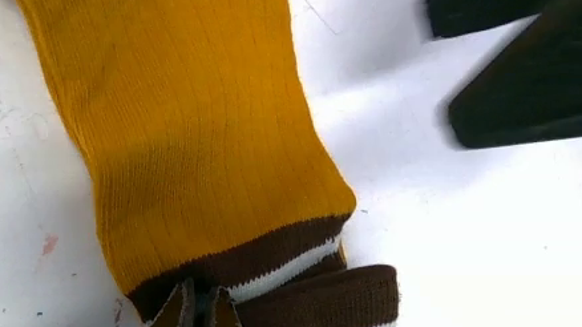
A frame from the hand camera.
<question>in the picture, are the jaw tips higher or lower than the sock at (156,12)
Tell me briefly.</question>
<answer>The jaw tips are lower in the picture.</answer>
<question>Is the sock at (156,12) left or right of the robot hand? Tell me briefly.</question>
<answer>Left, no doubt.</answer>
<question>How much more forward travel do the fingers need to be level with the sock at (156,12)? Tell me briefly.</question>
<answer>Around 63 mm to go.</answer>
